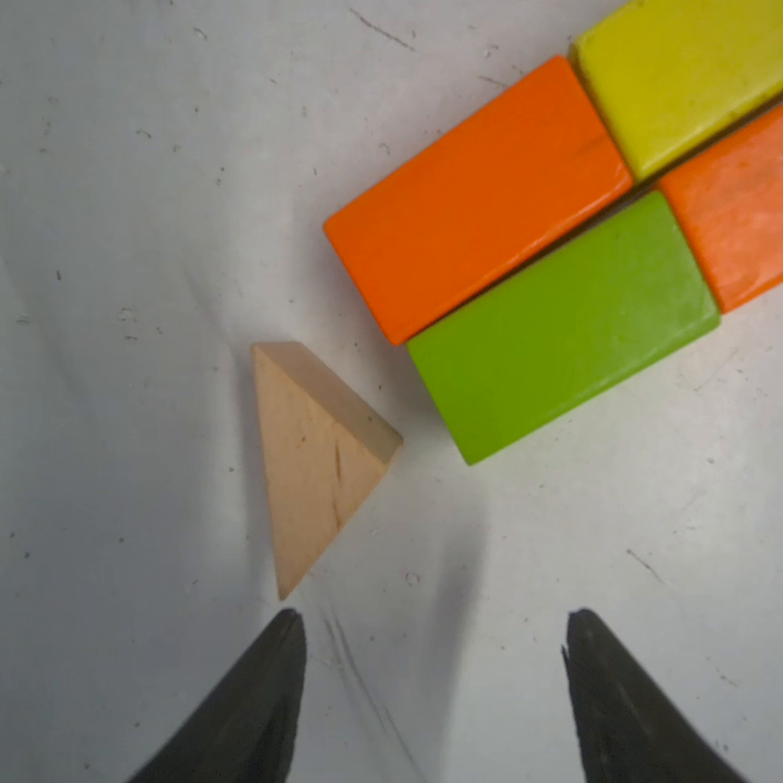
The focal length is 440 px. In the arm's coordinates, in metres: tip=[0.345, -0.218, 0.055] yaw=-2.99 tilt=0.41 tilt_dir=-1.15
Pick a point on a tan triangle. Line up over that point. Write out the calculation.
Tan triangle: pixel (331, 447)
Going straight down, the gripper lands at: (454, 559)
Gap right in the image ≈ -0.026 m
Gap up in the image ≈ 0.037 m
Image right, in the arm's axes = (cos(yaw), sin(yaw)) = (cos(-2.99), sin(-2.99)) = (-0.989, -0.151)
Image up, in the arm's axes = (-sin(yaw), cos(yaw)) = (0.151, -0.989)
Move = gap right × image right + gap up × image up = -0.026 × (-0.989, -0.151) + 0.037 × (0.151, -0.989) = (0.031, -0.033) m
Goal = tip + move = (0.345, -0.218) + (0.031, -0.033) = (0.376, -0.251) m
Distance to move = √(0.031² + (-0.033)²) = 0.045 m
Lined up to begin with (within 0.02 m)? 0.045 ≥ 0.02, so no
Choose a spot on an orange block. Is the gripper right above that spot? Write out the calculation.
Orange block: pixel (526, 167)
Going straight down, the gripper lands at: (454, 559)
Gap right in the image ≈ 0.017 m
Gap up in the image ≈ 0.092 m
Image right, in the arm's axes = (cos(yaw), sin(yaw)) = (cos(-2.99), sin(-2.99)) = (-0.989, -0.151)
Image up, in the arm's axes = (-sin(yaw), cos(yaw)) = (0.151, -0.989)
Move = gap right × image right + gap up × image up = 0.017 × (-0.989, -0.151) + 0.092 × (0.151, -0.989) = (-0.003, -0.094) m
Goal = tip + move = (0.345, -0.218) + (-0.003, -0.094) = (0.342, -0.312) m
Distance to move = √((-0.003)² + (-0.094)²) = 0.094 m
Lined up (within 0.02 m)? 0.094 ≥ 0.02, so no
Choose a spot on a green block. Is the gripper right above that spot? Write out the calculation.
Green block: pixel (601, 308)
Going straight down, the gripper lands at: (454, 559)
Gap right in the image ≈ 0.032 m
Gap up in the image ≈ 0.066 m
Image right, in the arm's axes = (cos(yaw), sin(yaw)) = (cos(-2.99), sin(-2.99)) = (-0.989, -0.151)
Image up, in the arm's axes = (-sin(yaw), cos(yaw)) = (0.151, -0.989)
Move = gap right × image right + gap up × image up = 0.032 × (-0.989, -0.151) + 0.066 × (0.151, -0.989) = (-0.022, -0.070) m
Goal = tip + move = (0.345, -0.218) + (-0.022, -0.070) = (0.323, -0.288) m
Distance to move = √((-0.022)² + (-0.070)²) = 0.073 m
Lined up (within 0.02 m)? 0.073 ≥ 0.02, so no
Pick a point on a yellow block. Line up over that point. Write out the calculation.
Yellow block: pixel (679, 63)
Going straight down, the gripper lands at: (454, 559)
Gap right in the image ≈ 0.046 m
Gap up in the image ≈ 0.110 m
Image right, in the arm's axes = (cos(yaw), sin(yaw)) = (cos(-2.99), sin(-2.99)) = (-0.989, -0.151)
Image up, in the arm's axes = (-sin(yaw), cos(yaw)) = (0.151, -0.989)
Move = gap right × image right + gap up × image up = 0.046 × (-0.989, -0.151) + 0.110 × (0.151, -0.989) = (-0.029, -0.116) m
Goal = tip + move = (0.345, -0.218) + (-0.029, -0.116) = (0.316, -0.334) m
Distance to move = √((-0.029)² + (-0.116)²) = 0.120 m
Lined up to begin with (within 0.02 m)? 0.120 ≥ 0.02, so no
